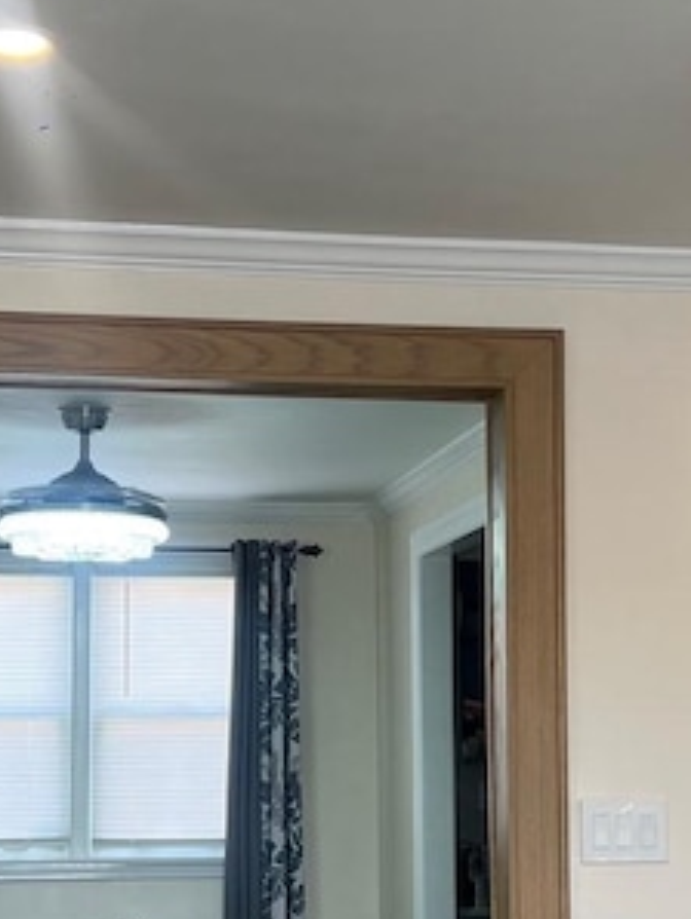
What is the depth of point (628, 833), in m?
3.629
